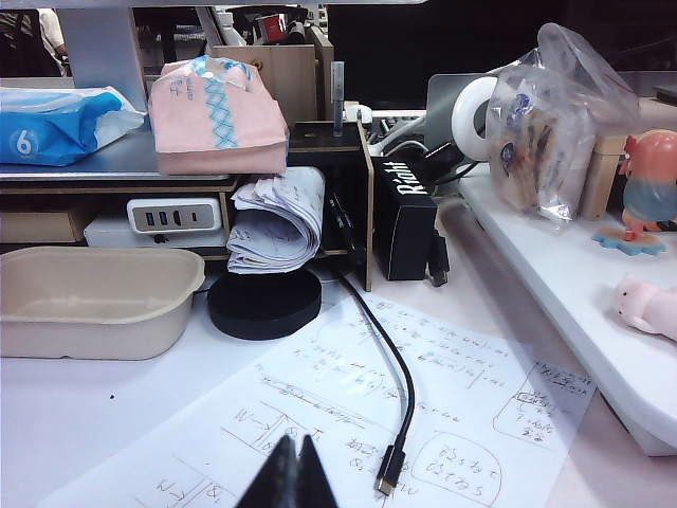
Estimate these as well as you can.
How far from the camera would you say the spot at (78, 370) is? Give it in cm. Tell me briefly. The spot at (78, 370) is at a depth of 35.9 centimetres.
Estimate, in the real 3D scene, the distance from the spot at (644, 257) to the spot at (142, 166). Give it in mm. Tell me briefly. The 3D distance between the spot at (644, 257) and the spot at (142, 166) comes to 429 millimetres.
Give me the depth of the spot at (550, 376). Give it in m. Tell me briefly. The distance between the lens and the spot at (550, 376) is 0.359 metres.
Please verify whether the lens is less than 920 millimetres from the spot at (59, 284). yes
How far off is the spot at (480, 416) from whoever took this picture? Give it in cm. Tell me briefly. The distance from the camera to the spot at (480, 416) is 32.3 centimetres.
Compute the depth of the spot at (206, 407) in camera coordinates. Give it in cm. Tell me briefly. The range from the camera to the spot at (206, 407) is 32.8 centimetres.
